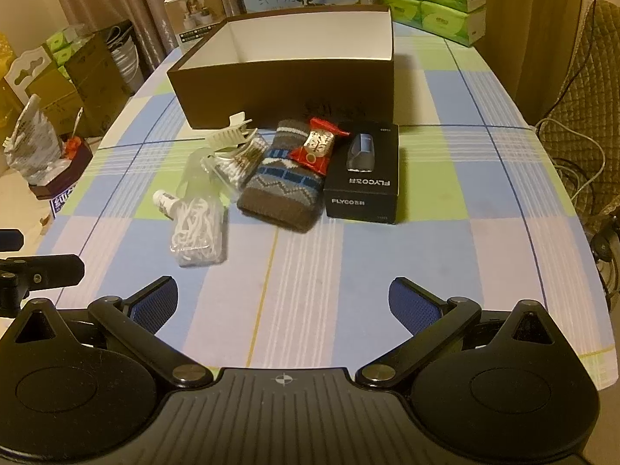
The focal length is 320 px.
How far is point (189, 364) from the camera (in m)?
0.060
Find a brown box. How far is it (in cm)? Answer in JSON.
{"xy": [273, 65], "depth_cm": 40.4}
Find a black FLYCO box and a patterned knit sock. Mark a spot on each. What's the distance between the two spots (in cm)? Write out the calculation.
Black FLYCO box: pixel (362, 181), depth ≈ 33.5 cm
Patterned knit sock: pixel (283, 192), depth ≈ 36.3 cm
Difference in the image plane ≈ 8.5 cm
Depth difference = 36.3 - 33.5 = 2.8 cm
Straight-line distance = √(difference in the image plane² + depth difference²) = √(8.5² + 2.8²) = 8.9 cm
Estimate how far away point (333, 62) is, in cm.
37.6
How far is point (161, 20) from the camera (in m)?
1.483
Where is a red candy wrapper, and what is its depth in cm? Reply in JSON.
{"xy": [314, 154], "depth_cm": 36.4}
